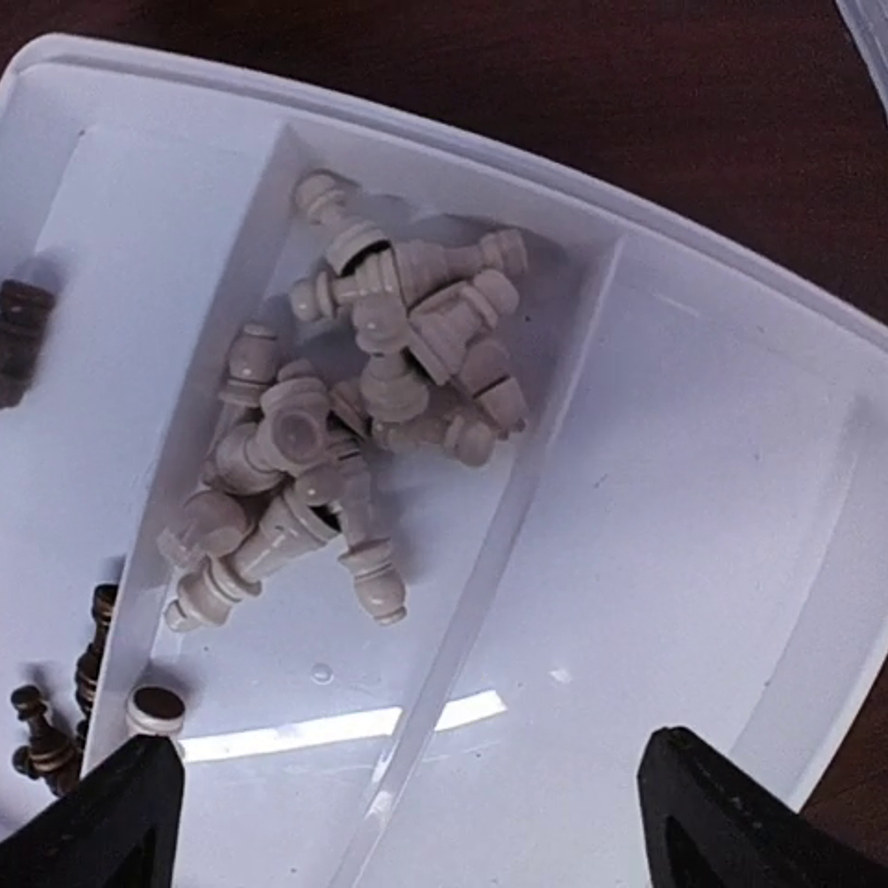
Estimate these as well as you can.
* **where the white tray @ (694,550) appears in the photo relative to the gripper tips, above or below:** above
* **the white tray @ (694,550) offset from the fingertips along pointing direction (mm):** 72
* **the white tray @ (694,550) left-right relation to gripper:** right
